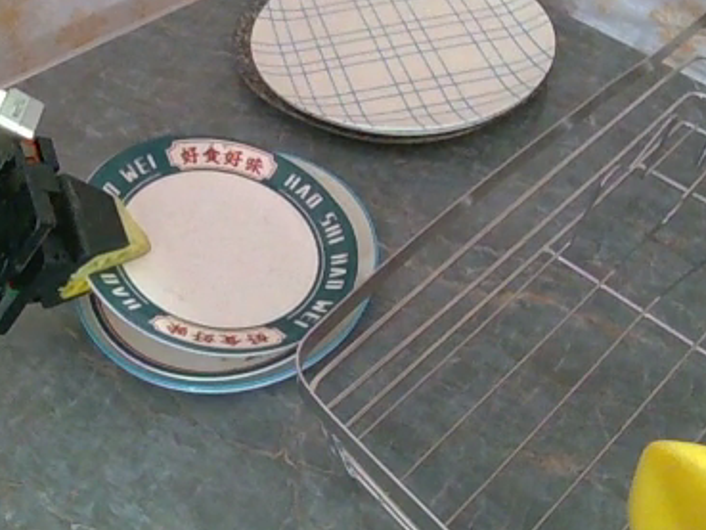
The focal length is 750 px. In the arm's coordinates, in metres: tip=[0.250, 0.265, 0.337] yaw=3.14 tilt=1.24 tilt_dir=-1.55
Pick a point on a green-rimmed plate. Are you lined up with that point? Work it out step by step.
Green-rimmed plate: pixel (232, 247)
Spot straight below the gripper: below the image
Offset right in the image ≈ -0.039 m
Offset up in the image ≈ 0.279 m
Image right, in the arm's axes = (cos(yaw), sin(yaw)) = (cos(3.14), sin(3.14)) = (-1.000, 0.002)
Image up, in the arm's axes = (-sin(yaw), cos(yaw)) = (-0.002, -1.000)
Move = offset right * image right + offset up * image up = -0.039 * (-1.000, 0.002) + 0.279 * (-0.002, -1.000) = (0.038, -0.279) m
New position = tip + move = (0.250, 0.265) + (0.038, -0.279) = (0.288, -0.014) m
Distance to move = sqrt(0.038^2 + (-0.279)^2) = 0.282 m
Lined up (within 0.02 m)? 0.282 >= 0.02, so no
